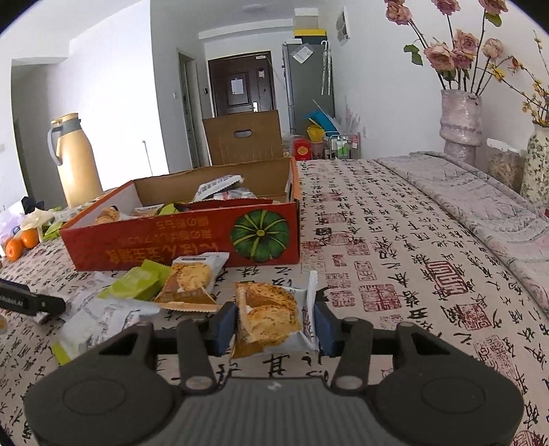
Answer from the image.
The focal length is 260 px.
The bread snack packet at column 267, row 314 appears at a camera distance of 13 centimetres.
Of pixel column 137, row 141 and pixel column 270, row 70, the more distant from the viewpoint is pixel column 270, row 70.
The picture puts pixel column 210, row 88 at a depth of 397 centimetres.
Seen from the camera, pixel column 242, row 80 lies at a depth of 393 centimetres.
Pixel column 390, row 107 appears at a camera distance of 119 centimetres.
